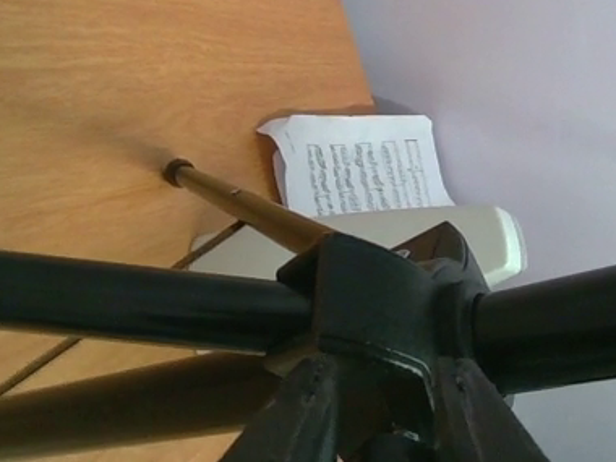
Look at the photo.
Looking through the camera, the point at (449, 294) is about 11.3 cm away.
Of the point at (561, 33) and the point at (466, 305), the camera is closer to the point at (466, 305).
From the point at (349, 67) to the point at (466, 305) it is 60.3 cm.
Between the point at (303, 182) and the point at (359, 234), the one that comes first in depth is the point at (359, 234).
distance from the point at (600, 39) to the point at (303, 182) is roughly 35.9 cm
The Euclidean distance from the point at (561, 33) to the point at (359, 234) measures 41.2 cm.
